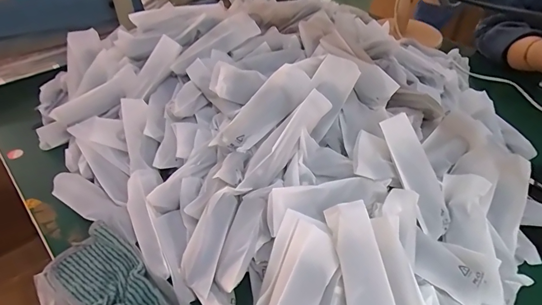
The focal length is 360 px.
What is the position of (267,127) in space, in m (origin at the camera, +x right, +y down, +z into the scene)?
(-0.005, -0.032, 0.470)

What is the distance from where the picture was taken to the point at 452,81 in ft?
2.15

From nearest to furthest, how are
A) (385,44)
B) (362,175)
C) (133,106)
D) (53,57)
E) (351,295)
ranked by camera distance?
(351,295)
(362,175)
(133,106)
(385,44)
(53,57)

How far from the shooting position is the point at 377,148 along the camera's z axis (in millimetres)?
445

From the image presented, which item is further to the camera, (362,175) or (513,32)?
(513,32)

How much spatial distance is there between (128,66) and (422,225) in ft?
1.58

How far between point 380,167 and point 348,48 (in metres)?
0.23

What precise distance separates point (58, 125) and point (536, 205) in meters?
0.72

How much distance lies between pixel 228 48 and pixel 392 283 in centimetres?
40.3

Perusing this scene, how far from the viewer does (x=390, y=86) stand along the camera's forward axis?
496 millimetres

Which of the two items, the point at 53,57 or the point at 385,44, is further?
the point at 53,57

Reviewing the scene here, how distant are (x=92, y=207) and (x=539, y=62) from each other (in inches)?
33.63

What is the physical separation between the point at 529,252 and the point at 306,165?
0.30 meters

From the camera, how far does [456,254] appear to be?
1.348 ft

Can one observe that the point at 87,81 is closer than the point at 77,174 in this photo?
No

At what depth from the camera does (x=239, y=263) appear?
1.296 feet

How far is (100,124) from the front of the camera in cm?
54.1

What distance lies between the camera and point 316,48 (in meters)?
0.56

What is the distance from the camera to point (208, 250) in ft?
1.35

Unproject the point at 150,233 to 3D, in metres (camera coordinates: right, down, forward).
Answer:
(-0.148, 0.100, 0.444)

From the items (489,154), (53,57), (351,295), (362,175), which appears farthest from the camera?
(53,57)

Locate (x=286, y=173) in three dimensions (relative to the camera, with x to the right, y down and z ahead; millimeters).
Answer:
(19, 26, 445)

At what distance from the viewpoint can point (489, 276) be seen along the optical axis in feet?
1.27
